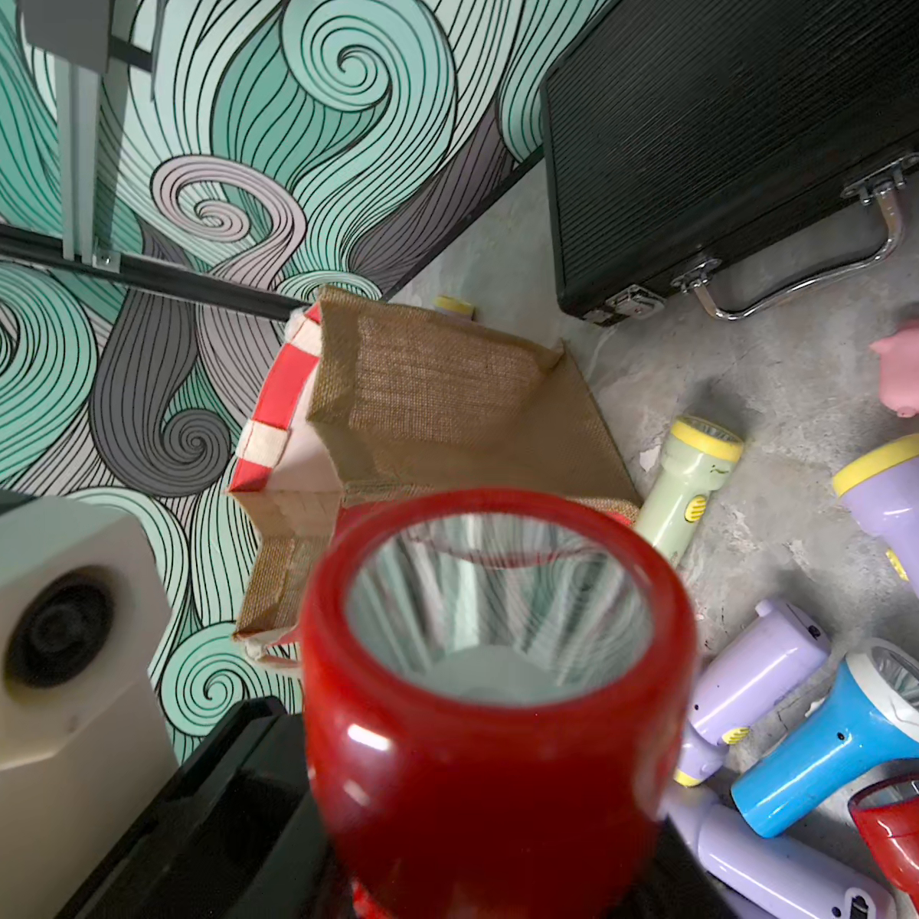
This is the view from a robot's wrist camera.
To slip past the lilac flashlight near (901, 489) without contact, should the gripper travel along the left or right part of the frame?
left

If the photo were rotated a quarter turn clockwise, would the lilac flashlight near (901, 489) end up nearer the bottom or top?
bottom

